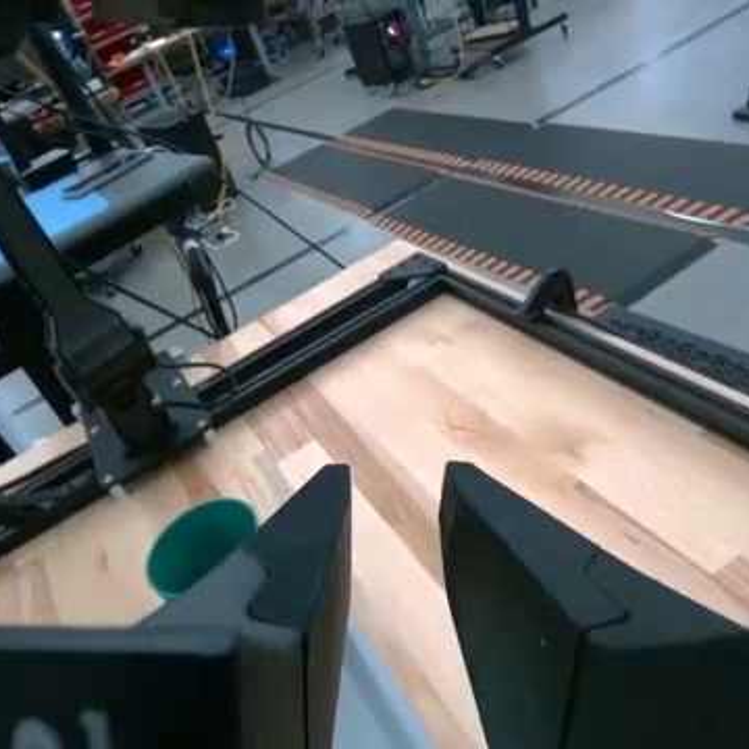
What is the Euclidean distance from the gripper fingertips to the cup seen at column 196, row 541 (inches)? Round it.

Roughly 15 in

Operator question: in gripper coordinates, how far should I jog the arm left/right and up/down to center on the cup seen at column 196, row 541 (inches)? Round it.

4 in to the left, 9 in down

